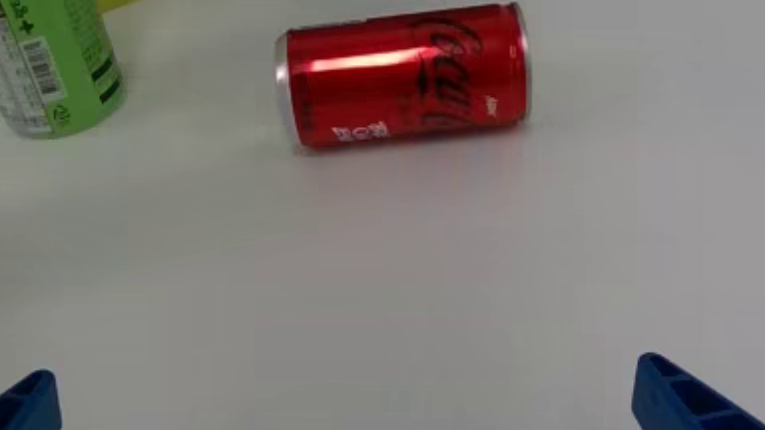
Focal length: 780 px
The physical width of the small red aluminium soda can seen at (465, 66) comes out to 5 cm.
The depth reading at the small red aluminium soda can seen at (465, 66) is 32 cm.
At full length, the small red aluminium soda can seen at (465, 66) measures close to 10 cm.
